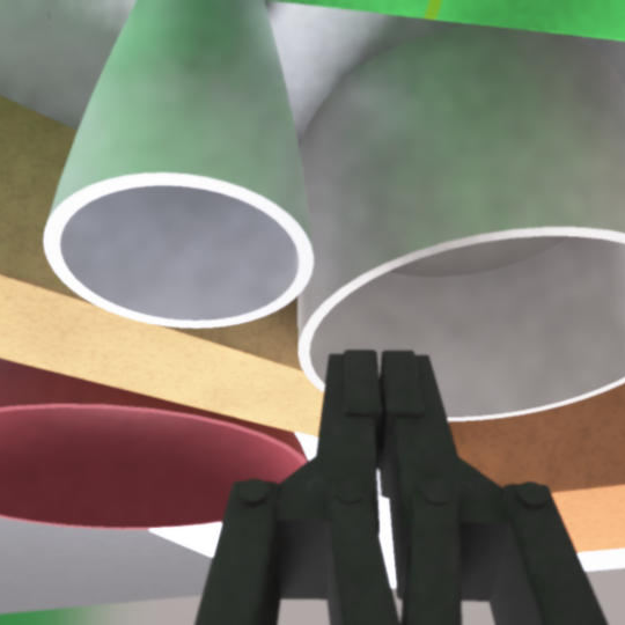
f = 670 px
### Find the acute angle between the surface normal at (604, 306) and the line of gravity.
90 deg

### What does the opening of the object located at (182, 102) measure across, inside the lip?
4.1 cm

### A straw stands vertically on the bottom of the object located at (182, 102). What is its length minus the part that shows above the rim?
6.8 cm

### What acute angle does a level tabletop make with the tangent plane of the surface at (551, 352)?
90 deg

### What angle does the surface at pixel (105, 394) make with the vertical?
21 deg

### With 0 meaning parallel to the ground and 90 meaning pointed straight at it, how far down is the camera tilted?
31 deg

